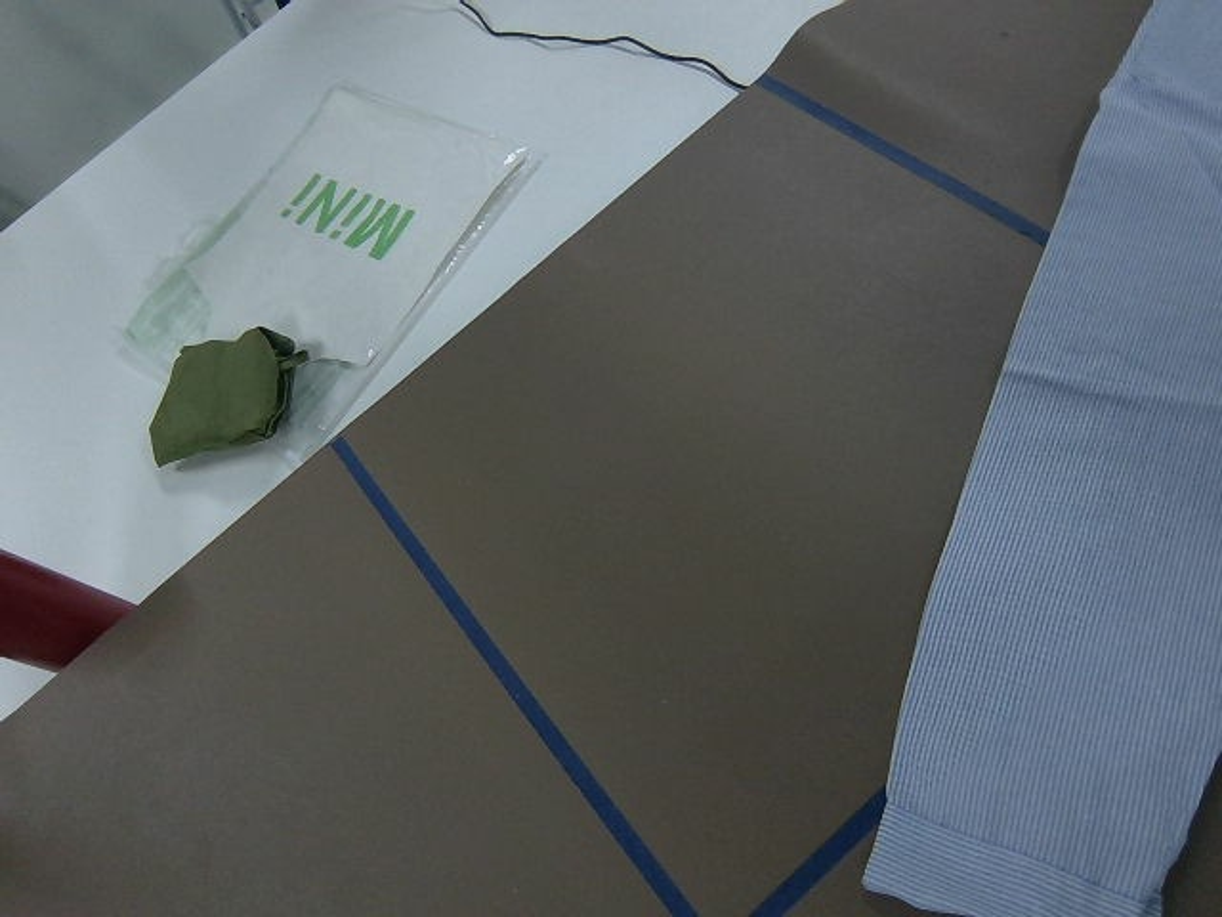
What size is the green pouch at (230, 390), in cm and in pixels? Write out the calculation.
Actual size ≈ 12.2 cm
Edges: (158, 409), (293, 375)
Size in pixels = √((293 - 158)² + (409 - 375)²) = 139 px
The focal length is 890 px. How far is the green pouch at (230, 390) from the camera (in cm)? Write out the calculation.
Distance = focal length · actual size / size in pixels = 890 · 12.2 / 139 = 78.1 cm
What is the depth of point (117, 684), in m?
0.57
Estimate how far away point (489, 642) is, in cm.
50.9
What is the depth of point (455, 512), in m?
0.56
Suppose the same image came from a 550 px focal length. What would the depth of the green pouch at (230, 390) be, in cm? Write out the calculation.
Distance = focal length · actual size / size in pixels = 550 · 12.2 / 139 = 48.3 cm
